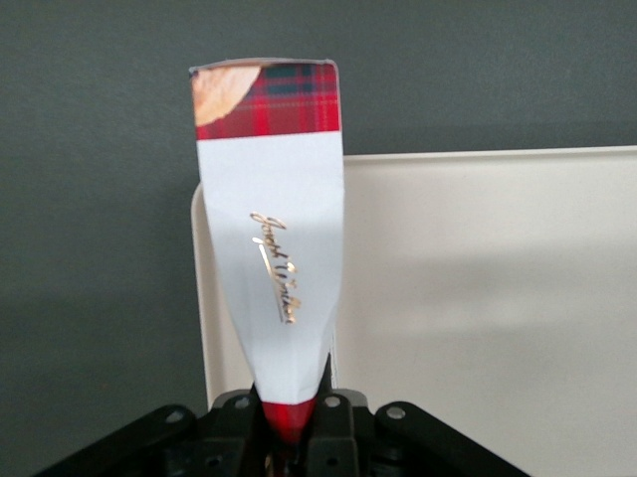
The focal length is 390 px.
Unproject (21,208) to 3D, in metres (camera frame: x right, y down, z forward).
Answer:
(-0.193, -0.023, 0.246)

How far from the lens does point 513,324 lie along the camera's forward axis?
10.56 inches

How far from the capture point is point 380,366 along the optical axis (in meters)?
0.269

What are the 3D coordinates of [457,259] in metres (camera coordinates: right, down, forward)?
(0.092, 0.011, 0.260)

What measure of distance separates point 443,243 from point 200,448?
0.207 meters

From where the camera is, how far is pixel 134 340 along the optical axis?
262mm

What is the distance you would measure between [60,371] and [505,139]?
0.337 metres

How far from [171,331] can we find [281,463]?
0.173 m

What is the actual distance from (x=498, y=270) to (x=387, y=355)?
9.5 centimetres

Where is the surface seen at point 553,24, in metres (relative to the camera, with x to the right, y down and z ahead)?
(0.147, -0.139, 0.243)

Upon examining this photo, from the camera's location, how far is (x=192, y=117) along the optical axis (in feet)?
0.794

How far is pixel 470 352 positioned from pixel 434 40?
208mm

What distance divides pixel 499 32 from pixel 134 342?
313mm

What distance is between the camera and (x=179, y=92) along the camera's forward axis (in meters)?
0.240

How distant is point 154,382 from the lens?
10.49 inches

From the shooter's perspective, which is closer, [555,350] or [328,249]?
[328,249]

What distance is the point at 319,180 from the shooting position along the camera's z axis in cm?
10.3

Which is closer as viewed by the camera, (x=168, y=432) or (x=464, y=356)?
(x=168, y=432)

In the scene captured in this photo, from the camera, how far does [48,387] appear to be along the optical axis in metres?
0.264

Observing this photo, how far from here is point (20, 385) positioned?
26.3cm

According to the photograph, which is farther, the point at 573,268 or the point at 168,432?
the point at 573,268
